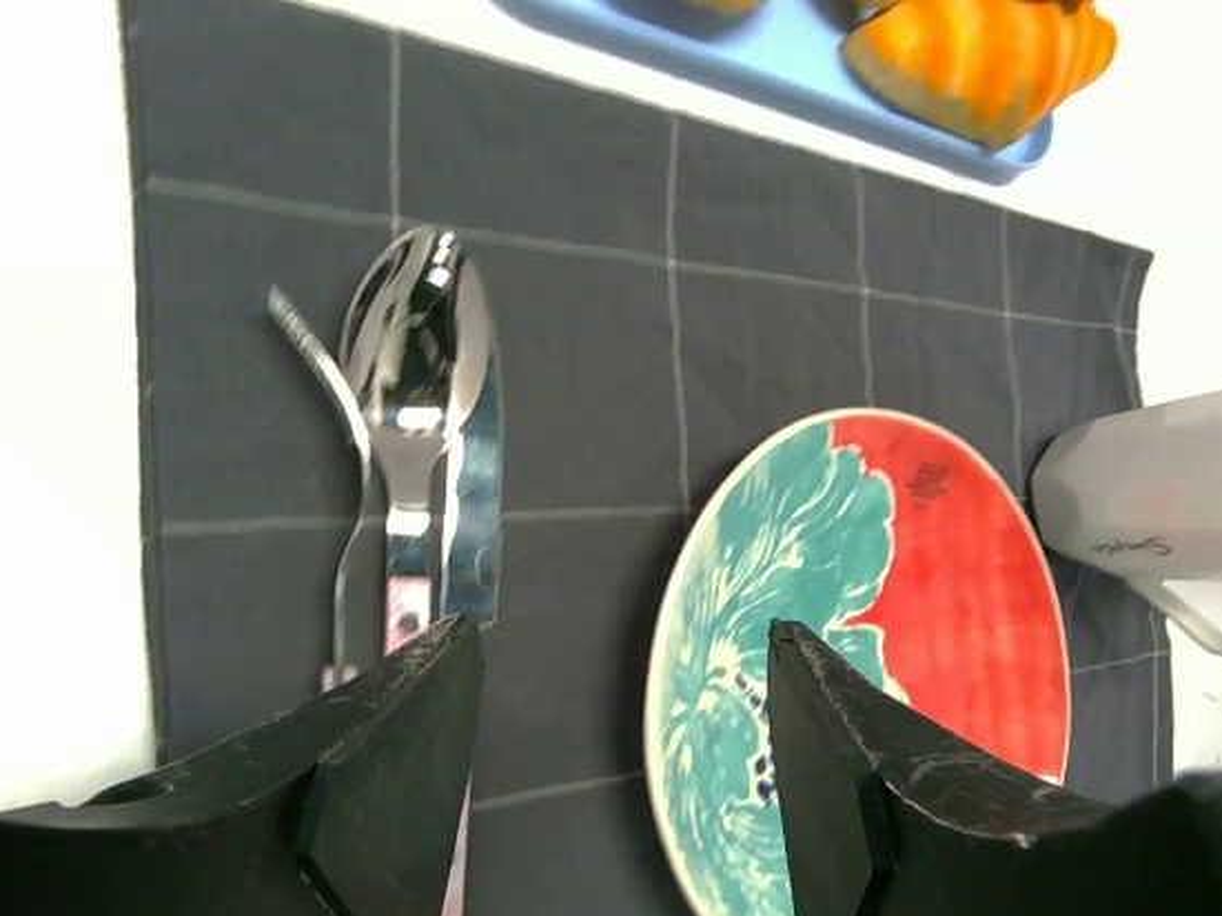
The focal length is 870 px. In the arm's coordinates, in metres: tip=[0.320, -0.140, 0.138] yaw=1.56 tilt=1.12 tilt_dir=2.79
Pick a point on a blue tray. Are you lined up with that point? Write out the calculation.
Blue tray: pixel (775, 54)
Where the gripper would land if lowered straight down: (399, 644)
Gap right in the picture ≈ 0.132 m
Gap up in the picture ≈ 0.229 m
Picture right, in the arm's axes = (cos(yaw), sin(yaw)) = (cos(1.56), sin(1.56)) = (0.011, 1.000)
Picture up, in the arm's axes = (-sin(yaw), cos(yaw)) = (-1.000, 0.011)
Move = gap right × picture right + gap up × picture up = 0.132 × (0.011, 1.000) + 0.229 × (-1.000, 0.011) = (-0.228, 0.135) m
New position = tip + move = (0.320, -0.140) + (-0.228, 0.135) = (0.092, -0.005) m
Length of the move = √((-0.228)² + 0.135²) = 0.265 m
Lined up (within 0.02 m)? 0.265 ≥ 0.02, so no
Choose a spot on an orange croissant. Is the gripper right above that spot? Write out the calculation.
Orange croissant: pixel (976, 67)
Where the gripper would land if lowered straight down: (399, 644)
Gap right in the picture ≈ 0.209 m
Gap up in the picture ≈ 0.234 m
Picture right, in the arm's axes = (cos(yaw), sin(yaw)) = (cos(1.56), sin(1.56)) = (0.011, 1.000)
Picture up, in the arm's axes = (-sin(yaw), cos(yaw)) = (-1.000, 0.011)
Move = gap right × picture right + gap up × picture up = 0.209 × (0.011, 1.000) + 0.234 × (-1.000, 0.011) = (-0.232, 0.212) m
New position = tip + move = (0.320, -0.140) + (-0.232, 0.212) = (0.088, 0.072) m
Length of the move = √((-0.232)² + 0.212²) = 0.314 m
Lined up (within 0.02 m)? 0.314 ≥ 0.02, so no
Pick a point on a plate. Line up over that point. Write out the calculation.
Plate: pixel (863, 526)
Where the gripper would land if lowered straight down: (399, 644)
Gap right in the picture ≈ 0.173 m
Gap up in the picture ≈ 0.047 m
Picture right, in the arm's axes = (cos(yaw), sin(yaw)) = (cos(1.56), sin(1.56)) = (0.011, 1.000)
Picture up, in the arm's axes = (-sin(yaw), cos(yaw)) = (-1.000, 0.011)
Move = gap right × picture right + gap up × picture up = 0.173 × (0.011, 1.000) + 0.047 × (-1.000, 0.011) = (-0.045, 0.174) m
New position = tip + move = (0.320, -0.140) + (-0.045, 0.174) = (0.275, 0.034) m
Length of the move = √((-0.045)² + 0.174²) = 0.180 m
Lined up to begin with (within 0.02 m)? 0.180 ≥ 0.02, so no
